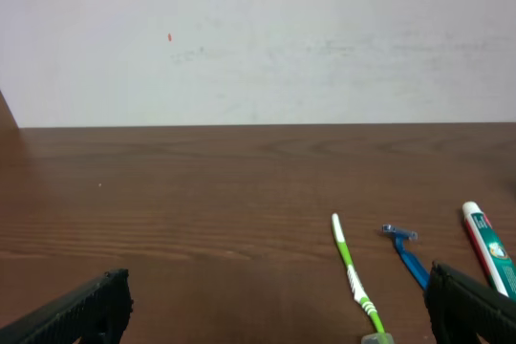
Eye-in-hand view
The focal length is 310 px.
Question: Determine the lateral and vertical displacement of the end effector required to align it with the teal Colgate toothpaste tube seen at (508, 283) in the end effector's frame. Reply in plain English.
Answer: 8.2 in to the right and 5.3 in down to line up with the teal Colgate toothpaste tube.

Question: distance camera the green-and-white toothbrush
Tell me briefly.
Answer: About 10.7 in from the camera.

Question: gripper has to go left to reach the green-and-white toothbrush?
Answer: No

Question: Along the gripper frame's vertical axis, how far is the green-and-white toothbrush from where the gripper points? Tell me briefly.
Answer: Estimate: 5.7 in down.

